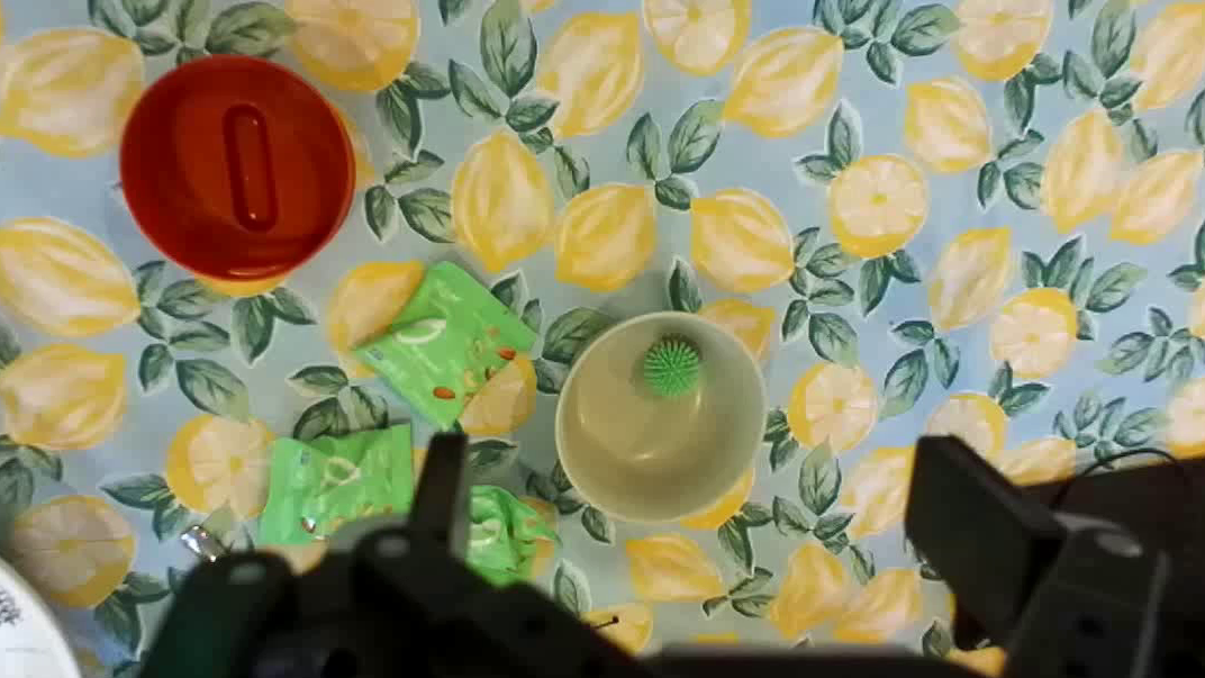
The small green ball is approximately 4 cm in width.
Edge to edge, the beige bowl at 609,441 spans 14 cm.
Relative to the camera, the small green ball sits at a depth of 57 cm.
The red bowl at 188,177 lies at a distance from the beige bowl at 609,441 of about 33 cm.
